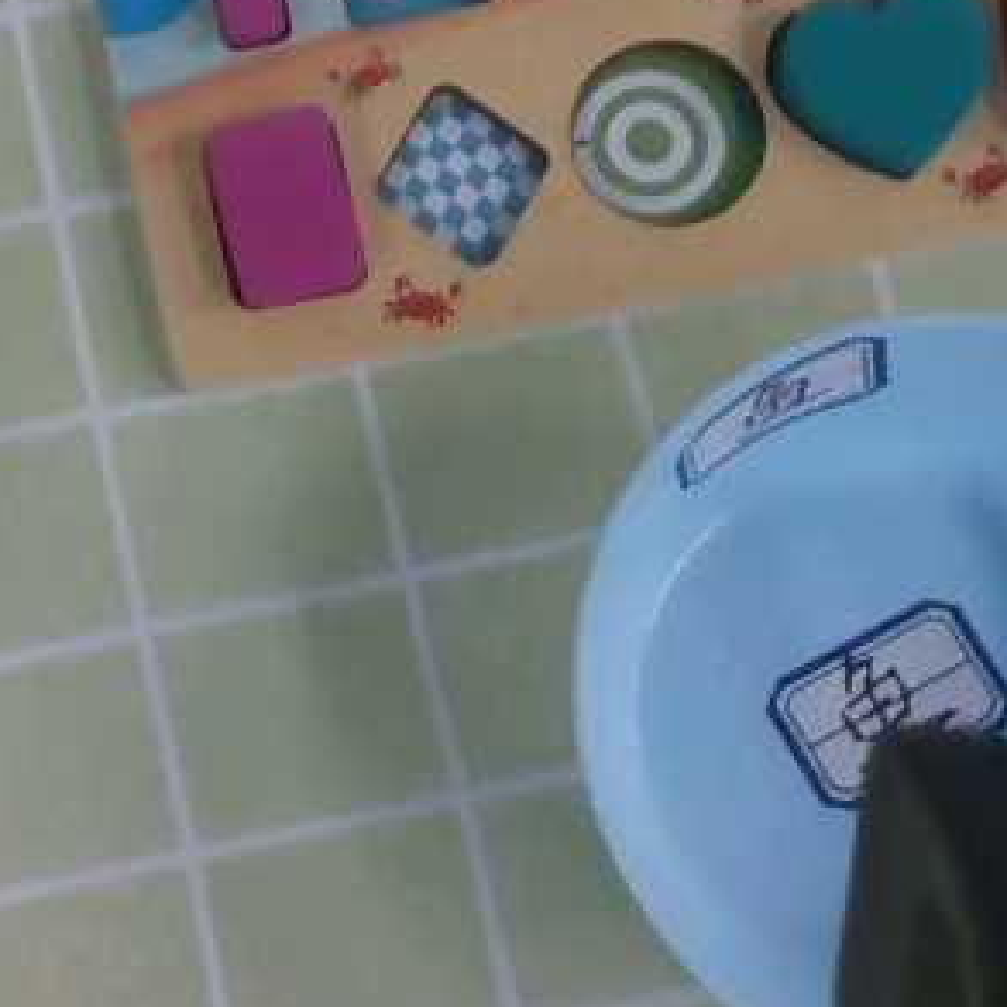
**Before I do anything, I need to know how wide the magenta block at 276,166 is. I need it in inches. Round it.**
1 in.

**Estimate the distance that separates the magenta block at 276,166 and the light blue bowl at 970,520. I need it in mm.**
138 mm.

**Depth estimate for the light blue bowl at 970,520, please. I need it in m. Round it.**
0.37 m.

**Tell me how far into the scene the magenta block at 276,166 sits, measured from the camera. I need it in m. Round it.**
0.38 m.

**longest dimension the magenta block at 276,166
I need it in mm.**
36 mm.

